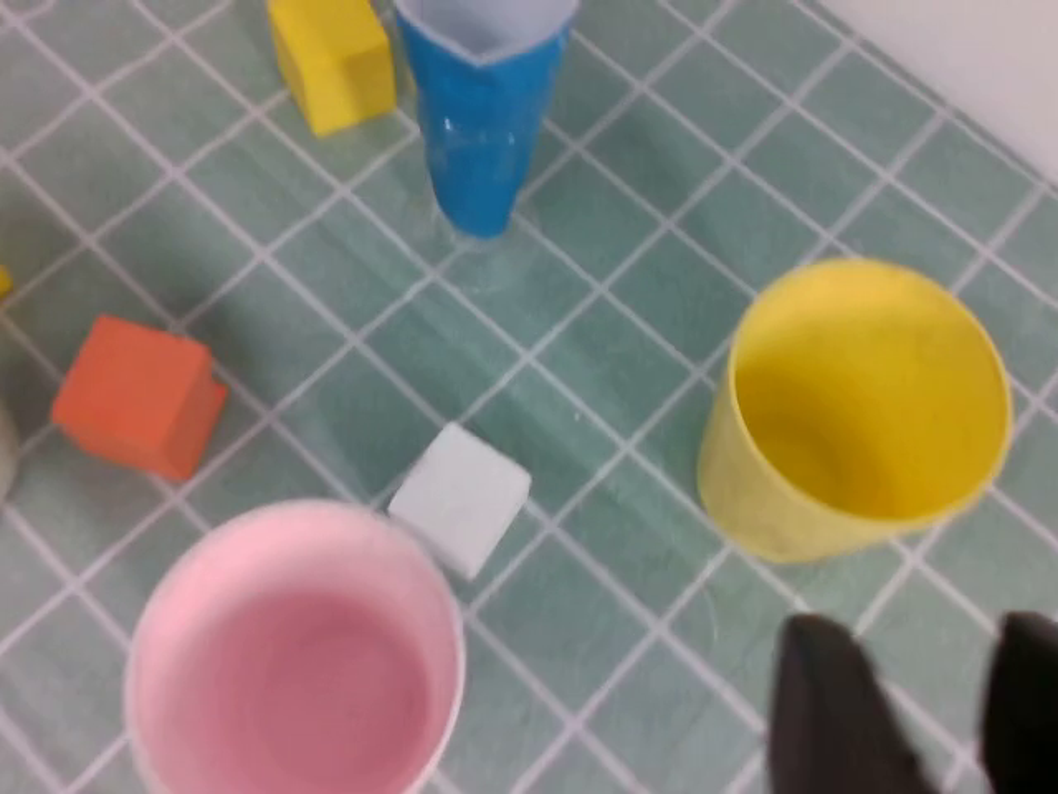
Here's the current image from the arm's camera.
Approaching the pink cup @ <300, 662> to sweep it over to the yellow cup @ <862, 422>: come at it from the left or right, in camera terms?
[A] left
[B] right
[A]
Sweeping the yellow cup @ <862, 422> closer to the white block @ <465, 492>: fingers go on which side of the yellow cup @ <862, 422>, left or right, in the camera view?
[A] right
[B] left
[A]
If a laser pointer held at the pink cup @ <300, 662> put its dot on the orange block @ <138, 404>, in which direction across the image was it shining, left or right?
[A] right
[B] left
[B]
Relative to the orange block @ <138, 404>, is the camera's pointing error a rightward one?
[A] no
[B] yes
[B]
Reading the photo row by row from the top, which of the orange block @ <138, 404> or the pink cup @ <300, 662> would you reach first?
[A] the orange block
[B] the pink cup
[A]
